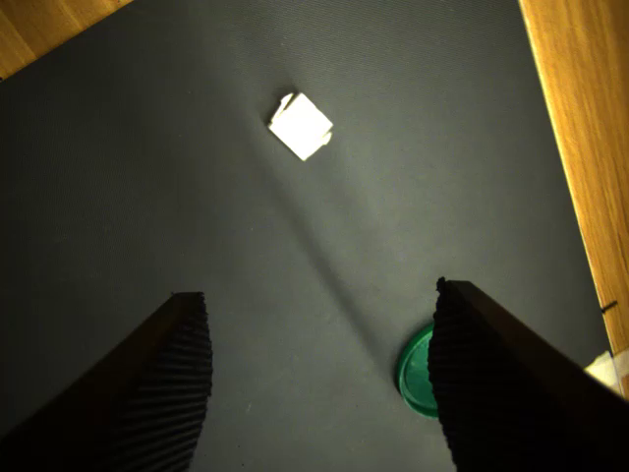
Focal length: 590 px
Q: Camera distance of the spot at x=610, y=272? (in centimeters)
A: Approximately 35.7cm
Q: Estimate the real-world distance between the spot at x=40, y=373 and the spot at x=502, y=73. (in centimeters)
A: Approximately 28.2cm
Q: If I'm looking through this camera, how far away is the spot at x=502, y=73? (in centimeters)
A: Approximately 30.3cm
